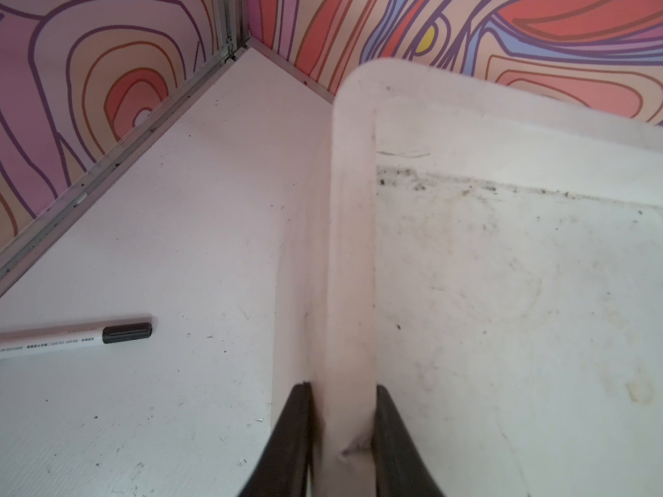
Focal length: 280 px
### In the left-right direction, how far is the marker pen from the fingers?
Left 29.5 centimeters

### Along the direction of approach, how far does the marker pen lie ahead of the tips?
12.1 centimeters

